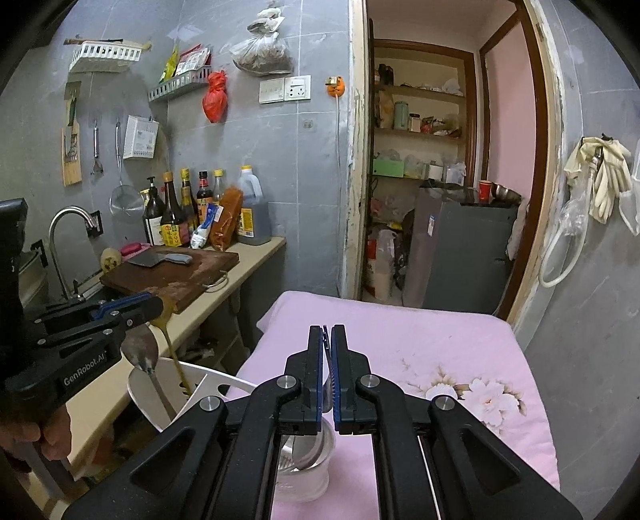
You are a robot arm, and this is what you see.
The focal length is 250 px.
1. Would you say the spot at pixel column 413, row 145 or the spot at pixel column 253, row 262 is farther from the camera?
The farther one is the spot at pixel column 413, row 145.
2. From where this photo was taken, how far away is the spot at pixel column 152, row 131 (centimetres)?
About 62.4 cm from the camera.
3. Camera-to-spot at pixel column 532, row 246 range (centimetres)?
Maybe 66.7 cm.
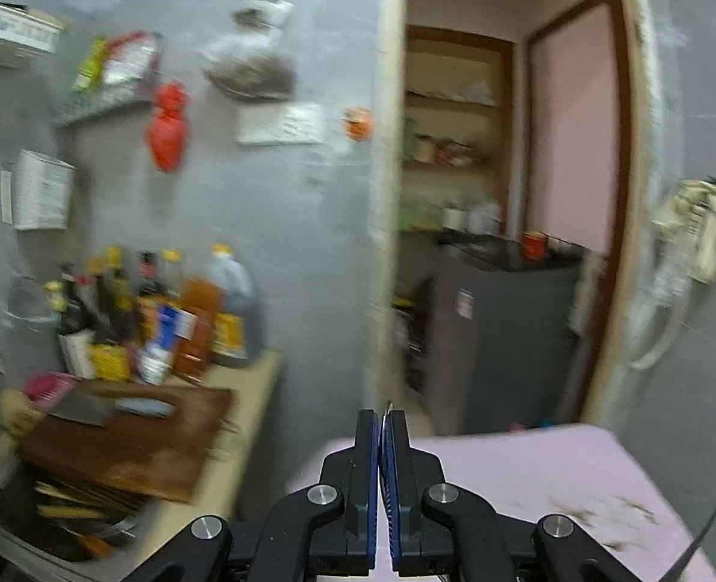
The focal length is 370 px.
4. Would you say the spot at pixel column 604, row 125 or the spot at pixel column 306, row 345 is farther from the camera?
The farther one is the spot at pixel column 604, row 125.
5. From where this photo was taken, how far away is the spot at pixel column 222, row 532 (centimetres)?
About 6.1 cm from the camera.
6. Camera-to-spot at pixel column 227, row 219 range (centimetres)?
Maybe 75.9 cm.
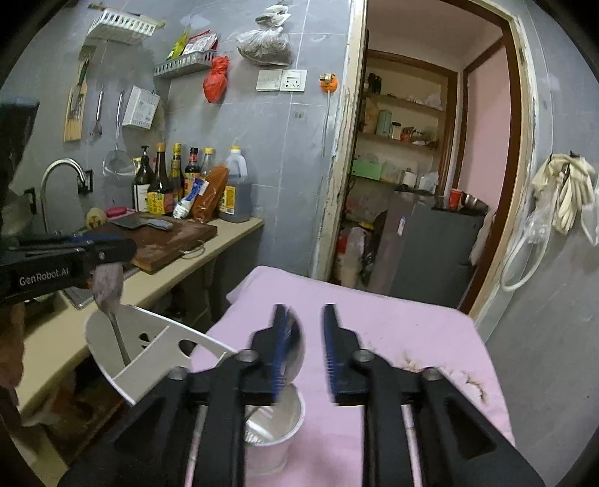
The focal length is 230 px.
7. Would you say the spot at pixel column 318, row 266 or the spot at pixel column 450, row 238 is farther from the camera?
The farther one is the spot at pixel column 450, row 238.
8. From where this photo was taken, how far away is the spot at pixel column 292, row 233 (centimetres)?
About 81.2 cm from the camera.
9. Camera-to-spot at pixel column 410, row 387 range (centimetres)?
Maybe 6.6 cm.
